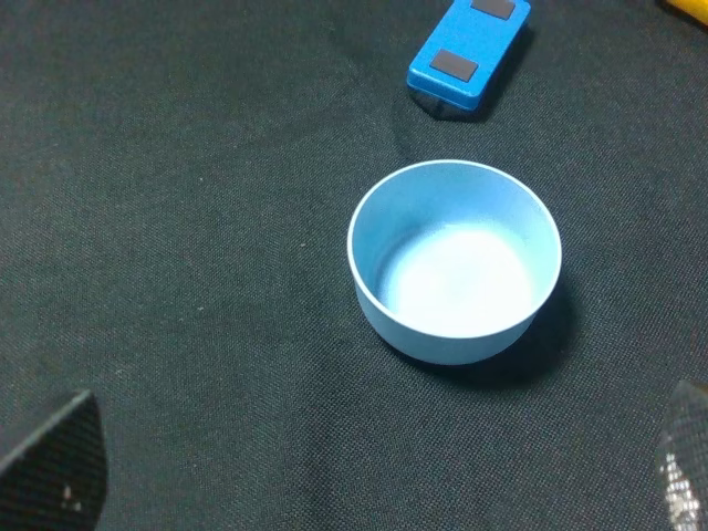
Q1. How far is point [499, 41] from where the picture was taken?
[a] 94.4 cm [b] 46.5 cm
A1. [b] 46.5 cm

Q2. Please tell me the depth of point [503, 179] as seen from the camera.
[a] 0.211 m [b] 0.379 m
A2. [b] 0.379 m

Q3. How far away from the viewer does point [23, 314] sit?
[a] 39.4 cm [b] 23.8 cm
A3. [a] 39.4 cm

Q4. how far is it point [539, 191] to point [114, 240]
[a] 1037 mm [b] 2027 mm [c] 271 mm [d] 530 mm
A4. [c] 271 mm

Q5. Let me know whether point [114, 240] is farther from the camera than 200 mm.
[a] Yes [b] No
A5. [a] Yes

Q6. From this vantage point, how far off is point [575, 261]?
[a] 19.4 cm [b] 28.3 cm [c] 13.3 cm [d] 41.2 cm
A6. [d] 41.2 cm

